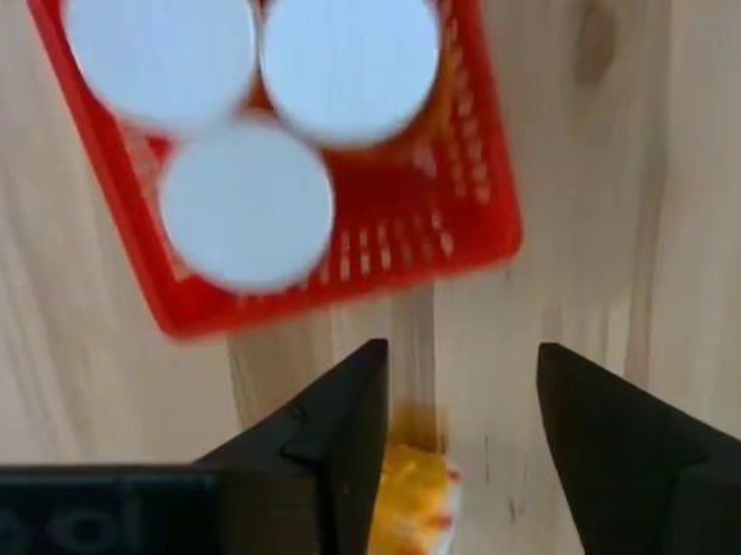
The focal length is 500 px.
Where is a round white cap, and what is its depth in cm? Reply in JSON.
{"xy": [162, 51], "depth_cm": 12.0}
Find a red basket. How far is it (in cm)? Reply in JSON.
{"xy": [426, 213], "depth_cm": 18.7}
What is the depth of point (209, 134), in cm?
12.5
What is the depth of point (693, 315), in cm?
22.6
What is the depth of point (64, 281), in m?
0.198
